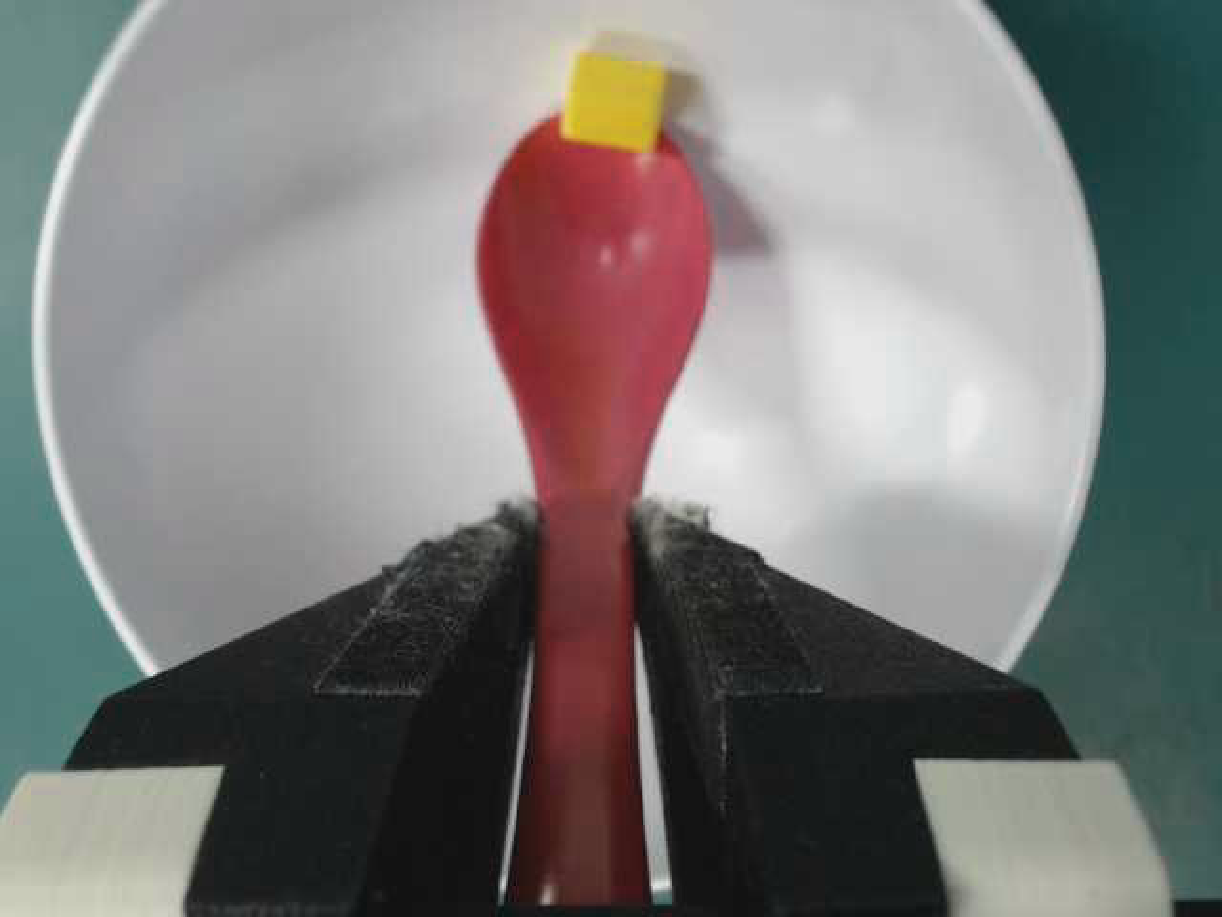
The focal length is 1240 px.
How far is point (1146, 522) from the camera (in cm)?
23.1
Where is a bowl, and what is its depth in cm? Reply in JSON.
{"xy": [898, 344], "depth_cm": 20.3}
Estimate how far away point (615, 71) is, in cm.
19.6
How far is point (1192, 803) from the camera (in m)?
0.241
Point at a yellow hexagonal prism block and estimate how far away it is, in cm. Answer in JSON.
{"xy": [615, 100], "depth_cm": 19.7}
